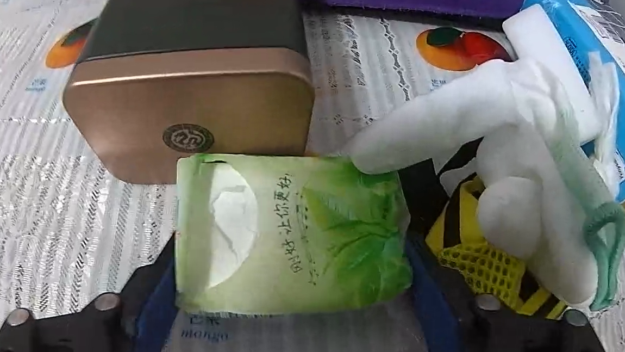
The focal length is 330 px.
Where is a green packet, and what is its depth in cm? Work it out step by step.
Location: (270, 235)
Edge pixels: (292, 313), (295, 157)
Span in the image = √((295 - 292)² + (313 - 157)²) = 156 px
True span ≈ 4.7 cm
Distance from the camera = focal length × true span / span in the image = 330 × 4.7 / 156 = 9.9 cm
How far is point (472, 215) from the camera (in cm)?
11.0
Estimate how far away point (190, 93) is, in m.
0.091
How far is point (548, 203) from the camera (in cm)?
8.2
